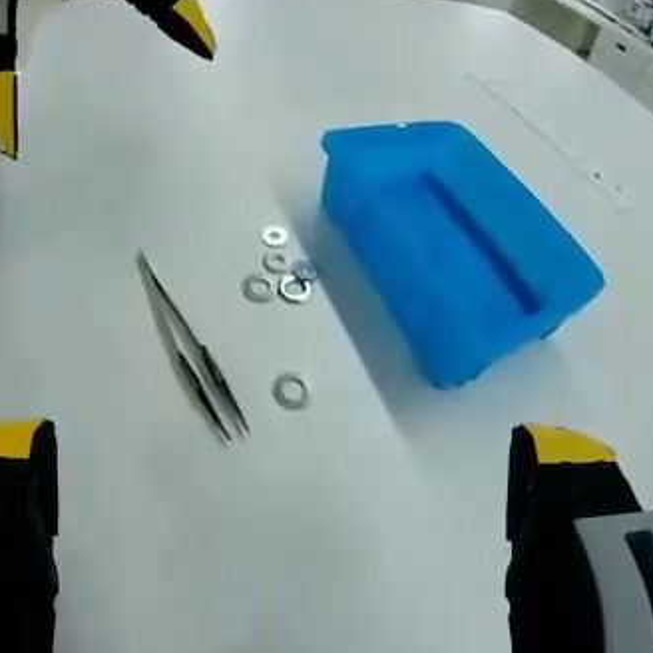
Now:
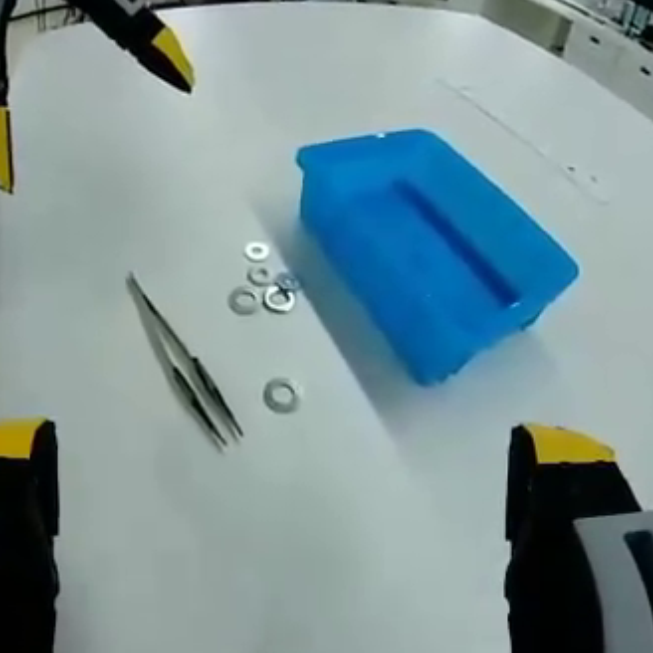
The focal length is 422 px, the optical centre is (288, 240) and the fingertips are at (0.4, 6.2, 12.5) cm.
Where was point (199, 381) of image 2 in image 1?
[206, 370]
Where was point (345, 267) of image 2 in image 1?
[366, 259]
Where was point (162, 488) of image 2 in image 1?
[161, 481]
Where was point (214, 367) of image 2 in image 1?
[222, 357]
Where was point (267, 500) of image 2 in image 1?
[270, 500]
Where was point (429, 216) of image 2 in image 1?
[454, 211]
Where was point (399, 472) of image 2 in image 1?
[408, 474]
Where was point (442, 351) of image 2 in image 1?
[461, 355]
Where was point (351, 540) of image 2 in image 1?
[354, 545]
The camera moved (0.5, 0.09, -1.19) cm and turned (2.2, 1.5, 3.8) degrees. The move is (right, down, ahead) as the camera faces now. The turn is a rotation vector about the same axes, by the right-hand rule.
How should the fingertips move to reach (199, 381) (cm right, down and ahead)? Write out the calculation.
Same point in image 1: (206, 370)
Lens distortion: too large to triangulate
Estimated depth ≈ 20.7 cm
Right of the camera ≈ -4.6 cm
Down from the camera ≈ 7.3 cm
From the fingertips = (right, down, depth) - fingertips = (-4.6, 7.3, 20.7) - (0.4, 6.2, 12.5) = (-5.0, 1.1, 8.2) cm
Would the fingertips close on that exact spot? no
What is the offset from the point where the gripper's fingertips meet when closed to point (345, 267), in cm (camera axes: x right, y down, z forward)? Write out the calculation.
Same point in image 1: (366, 259)
Lens distortion: small
Corrected for the turn = (366, 259) rotated by (-2.2, -1.5, -3.8) degrees = (356, 270)
Disparity in x = 356 - 345 = 11 px
Pixels from centre = 356 - 288 = 68 px
Depth = (focal length × move right - pixels from centre × move ahead) / disparity = (422 × 0.5 - 68 × (-1.19)) / 11 = (211 - (-80.92)) / 11 = 291.92 / 11 = 26.5 cm
Right of the camera = (x - centre x) × depth / focal length = (345 - 288) × 26.5 / 422 = 3.6 cm
Down from the camera = (y - centre y) × depth / focal length = (267 - 240) × 26.5 / 422 = 1.7 cm
From the fingertips = (right, down, depth) - fingertips = (3.6, 1.7, 26.5) - (0.4, 6.2, 12.5) = (3.2, -4.5, 14.0) cm
Would the fingertips close on that exact spot? no
